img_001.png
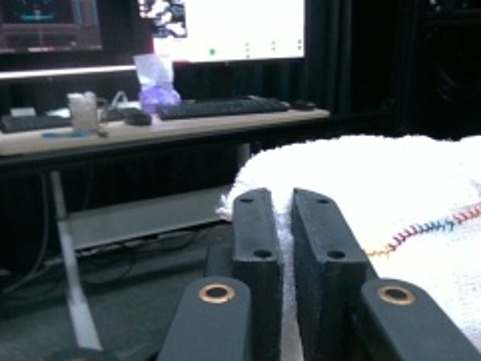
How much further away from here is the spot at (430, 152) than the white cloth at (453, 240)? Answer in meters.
Around 0.03 m deeper.
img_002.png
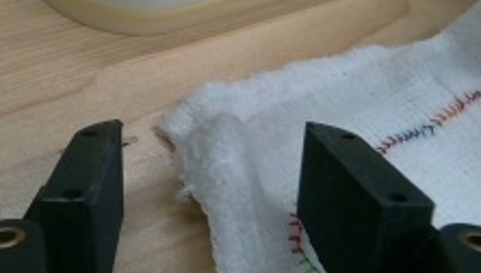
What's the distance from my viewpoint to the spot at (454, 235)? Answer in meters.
Its depth is about 0.07 m.
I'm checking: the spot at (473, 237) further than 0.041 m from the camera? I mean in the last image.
Yes
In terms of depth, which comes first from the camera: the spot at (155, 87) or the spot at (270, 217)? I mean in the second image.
Closer: the spot at (270, 217)
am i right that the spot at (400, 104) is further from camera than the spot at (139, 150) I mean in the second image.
Yes
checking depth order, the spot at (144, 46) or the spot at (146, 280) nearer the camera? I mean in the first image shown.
The spot at (144, 46) is closest.
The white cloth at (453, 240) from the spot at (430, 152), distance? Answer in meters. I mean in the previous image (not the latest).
Around 0.04 m, point to point.
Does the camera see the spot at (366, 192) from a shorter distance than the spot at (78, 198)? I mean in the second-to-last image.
Yes
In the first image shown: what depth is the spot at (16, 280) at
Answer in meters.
About 1.85 m.
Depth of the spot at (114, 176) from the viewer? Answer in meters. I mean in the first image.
Close to 2.00 m.
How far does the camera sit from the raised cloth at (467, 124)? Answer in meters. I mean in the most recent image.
About 0.15 m.
